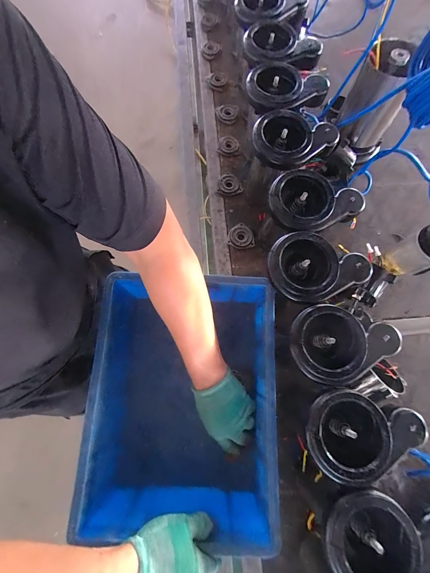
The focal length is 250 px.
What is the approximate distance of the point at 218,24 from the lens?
83.5 centimetres

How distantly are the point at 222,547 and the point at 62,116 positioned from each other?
0.54 metres

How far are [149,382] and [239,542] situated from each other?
0.992 feet

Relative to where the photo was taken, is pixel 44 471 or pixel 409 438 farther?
pixel 44 471

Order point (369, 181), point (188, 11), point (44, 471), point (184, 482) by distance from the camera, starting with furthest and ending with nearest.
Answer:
point (44, 471), point (188, 11), point (369, 181), point (184, 482)

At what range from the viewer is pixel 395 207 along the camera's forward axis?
64.3 centimetres

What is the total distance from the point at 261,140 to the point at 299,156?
0.08 meters

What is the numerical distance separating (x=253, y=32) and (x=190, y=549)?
3.089 ft

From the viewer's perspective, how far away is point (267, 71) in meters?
0.54

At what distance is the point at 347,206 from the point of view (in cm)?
45.0

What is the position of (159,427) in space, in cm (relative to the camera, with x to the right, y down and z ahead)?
(-11.4, 29.1, 52.2)

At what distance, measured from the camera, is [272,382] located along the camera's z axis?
1.303ft

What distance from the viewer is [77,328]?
1.486 feet

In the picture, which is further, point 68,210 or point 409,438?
point 409,438

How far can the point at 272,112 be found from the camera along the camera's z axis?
49.3cm

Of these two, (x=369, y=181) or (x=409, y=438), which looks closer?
(x=409, y=438)

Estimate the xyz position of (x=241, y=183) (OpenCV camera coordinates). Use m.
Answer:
(0.068, -0.266, 0.650)

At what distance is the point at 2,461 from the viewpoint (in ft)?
3.04

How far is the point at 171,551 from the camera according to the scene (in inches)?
12.46

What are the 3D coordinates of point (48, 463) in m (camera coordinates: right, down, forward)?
(-0.653, 0.693, 0.986)

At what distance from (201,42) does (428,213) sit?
33.34 inches

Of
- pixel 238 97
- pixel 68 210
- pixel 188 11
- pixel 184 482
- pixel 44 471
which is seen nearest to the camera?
pixel 68 210

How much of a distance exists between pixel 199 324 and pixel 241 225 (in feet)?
1.14
